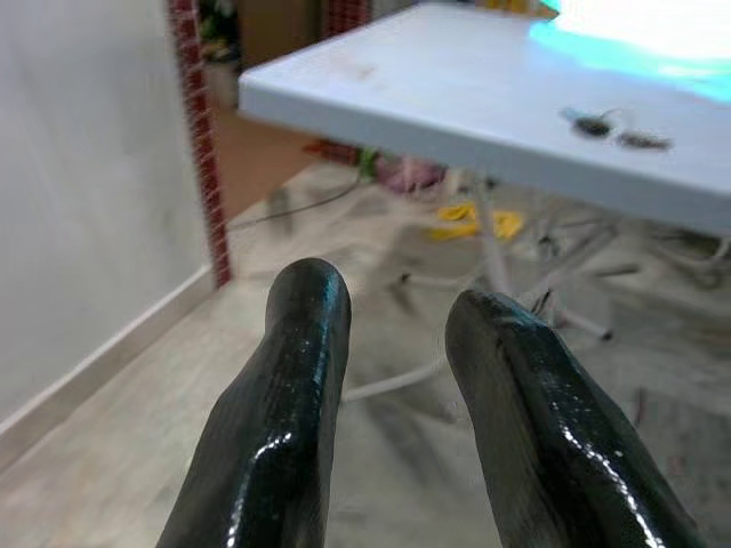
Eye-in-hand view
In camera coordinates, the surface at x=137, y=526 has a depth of 80.4 cm.
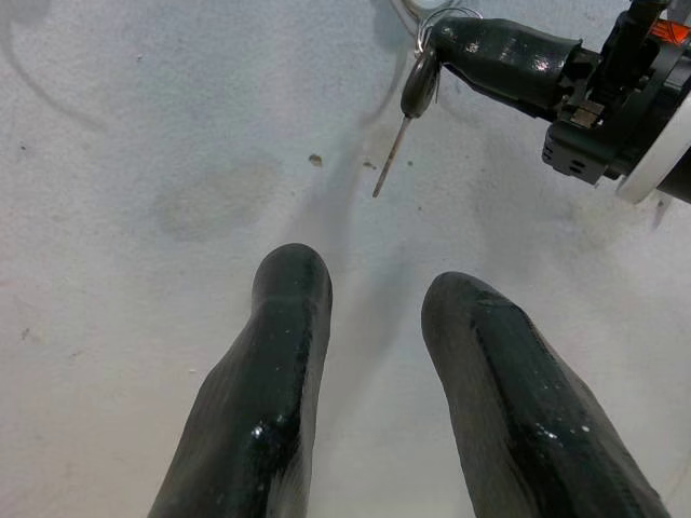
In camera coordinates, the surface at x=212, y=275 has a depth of 28.9 cm.
